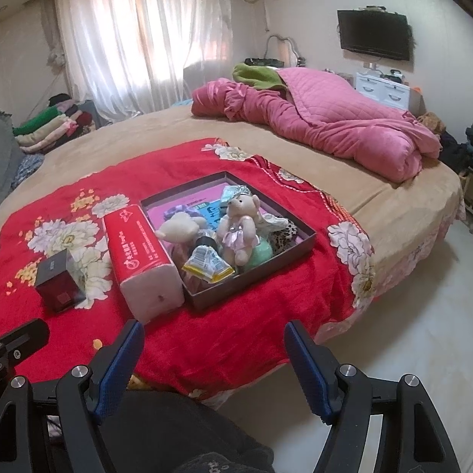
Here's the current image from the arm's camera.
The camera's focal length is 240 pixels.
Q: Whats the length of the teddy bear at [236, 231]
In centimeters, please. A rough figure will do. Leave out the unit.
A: 10
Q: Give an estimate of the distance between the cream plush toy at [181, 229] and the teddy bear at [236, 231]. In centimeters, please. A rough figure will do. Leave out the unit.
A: 8
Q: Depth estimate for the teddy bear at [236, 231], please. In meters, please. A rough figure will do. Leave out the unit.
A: 0.32
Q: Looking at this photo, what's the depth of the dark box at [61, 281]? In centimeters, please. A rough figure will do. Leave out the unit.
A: 33
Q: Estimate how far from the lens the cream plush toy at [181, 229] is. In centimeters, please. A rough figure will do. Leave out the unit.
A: 33
